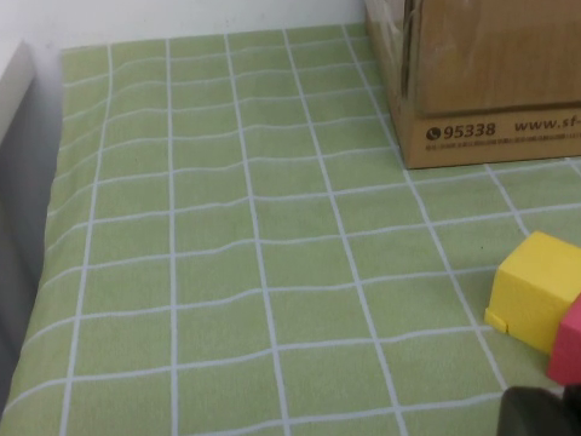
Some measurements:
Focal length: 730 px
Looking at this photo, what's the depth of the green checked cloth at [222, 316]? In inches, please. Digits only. 14.1
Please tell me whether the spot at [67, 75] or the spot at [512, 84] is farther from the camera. spot at [67, 75]
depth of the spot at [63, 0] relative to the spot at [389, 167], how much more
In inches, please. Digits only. 5.0
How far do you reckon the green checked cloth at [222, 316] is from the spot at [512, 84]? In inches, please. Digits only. 8.2
